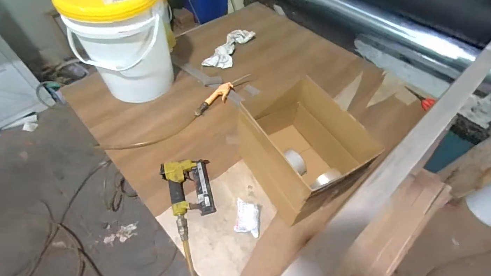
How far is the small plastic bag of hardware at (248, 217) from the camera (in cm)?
71.0
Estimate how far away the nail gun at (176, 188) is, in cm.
76.1
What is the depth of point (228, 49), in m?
1.169
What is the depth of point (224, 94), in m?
0.979
